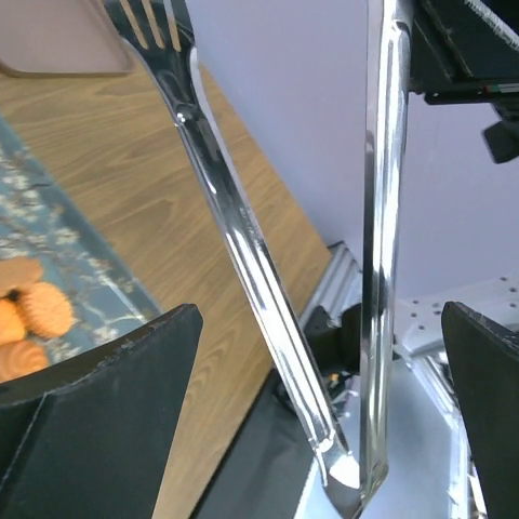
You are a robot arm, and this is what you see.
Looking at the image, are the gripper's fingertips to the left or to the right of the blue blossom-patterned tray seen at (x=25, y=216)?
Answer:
right
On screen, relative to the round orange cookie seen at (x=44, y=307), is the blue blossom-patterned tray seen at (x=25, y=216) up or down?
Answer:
up
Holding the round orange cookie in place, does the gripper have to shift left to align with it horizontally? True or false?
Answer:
True
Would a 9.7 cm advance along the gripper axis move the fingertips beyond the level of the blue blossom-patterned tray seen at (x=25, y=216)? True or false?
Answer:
False
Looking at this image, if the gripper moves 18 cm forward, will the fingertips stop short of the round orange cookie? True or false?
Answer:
False
